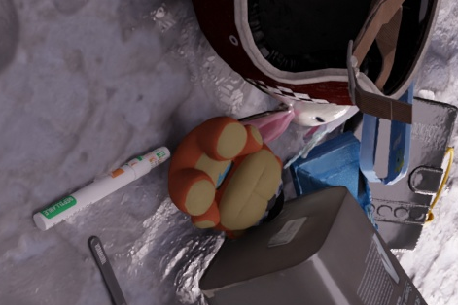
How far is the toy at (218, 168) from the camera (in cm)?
88.7
